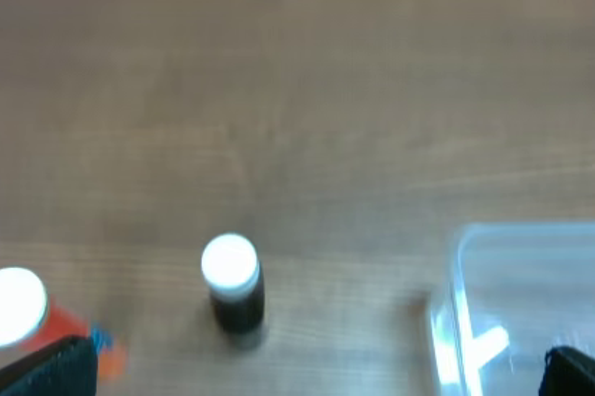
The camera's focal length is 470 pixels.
Q1. To start with the rightmost of the two items in the image, which should the arm pick up, the white cap at column 6, row 301 or the smaller dark bottle at column 231, row 267?
A1. the smaller dark bottle

Q2. So that the arms' paths don't cross, which object should the left-hand arm in the image handle, the white cap at column 6, row 301 or the smaller dark bottle at column 231, row 267?
A2. the white cap

